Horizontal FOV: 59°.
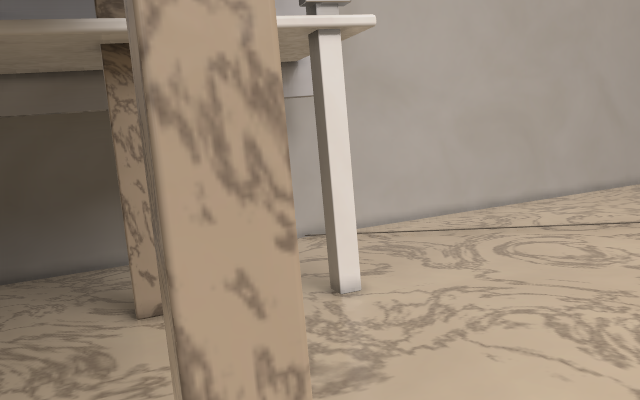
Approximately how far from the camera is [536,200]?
87.67 inches

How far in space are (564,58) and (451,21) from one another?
0.530 metres

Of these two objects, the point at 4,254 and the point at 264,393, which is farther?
the point at 4,254

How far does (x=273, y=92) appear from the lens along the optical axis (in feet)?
0.952

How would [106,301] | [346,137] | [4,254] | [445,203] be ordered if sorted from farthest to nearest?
1. [445,203]
2. [4,254]
3. [106,301]
4. [346,137]

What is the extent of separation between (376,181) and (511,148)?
582mm

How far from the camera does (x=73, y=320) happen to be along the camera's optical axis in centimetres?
119.4

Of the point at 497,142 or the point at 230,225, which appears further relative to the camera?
the point at 497,142

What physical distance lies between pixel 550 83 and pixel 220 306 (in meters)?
2.193

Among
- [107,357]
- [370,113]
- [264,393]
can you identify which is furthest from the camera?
[370,113]

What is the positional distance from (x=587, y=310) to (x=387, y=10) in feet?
4.211

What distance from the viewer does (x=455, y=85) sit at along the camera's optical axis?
80.75 inches

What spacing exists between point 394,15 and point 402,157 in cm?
48.6

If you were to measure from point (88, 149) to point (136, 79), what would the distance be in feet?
4.742

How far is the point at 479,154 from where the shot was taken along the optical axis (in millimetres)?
2113

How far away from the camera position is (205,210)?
0.928ft

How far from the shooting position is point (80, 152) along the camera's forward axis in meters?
1.625

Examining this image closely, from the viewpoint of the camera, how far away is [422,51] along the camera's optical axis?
6.533 feet

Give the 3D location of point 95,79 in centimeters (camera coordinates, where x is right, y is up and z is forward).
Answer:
(-56.9, 30.6, 143.9)

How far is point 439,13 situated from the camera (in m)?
2.003

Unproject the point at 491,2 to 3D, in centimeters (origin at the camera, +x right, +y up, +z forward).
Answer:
(62.7, 72.2, 207.6)

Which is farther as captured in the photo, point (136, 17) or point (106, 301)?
point (106, 301)

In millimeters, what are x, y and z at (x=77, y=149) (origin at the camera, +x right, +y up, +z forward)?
(-693, 144, 1622)
